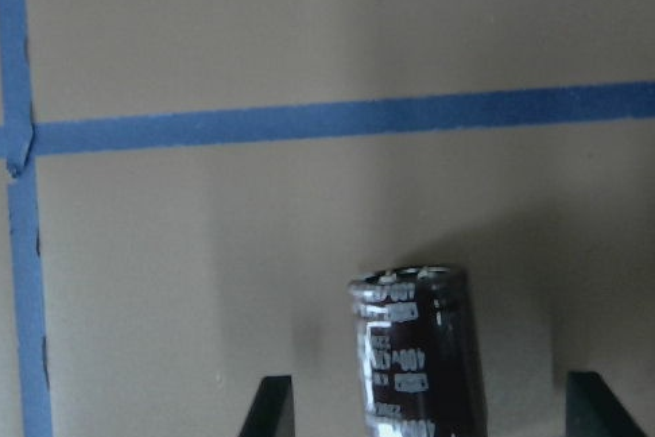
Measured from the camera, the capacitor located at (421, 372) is 14.3cm away.
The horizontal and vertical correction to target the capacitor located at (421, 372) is 0.3cm left and 1.5cm up.
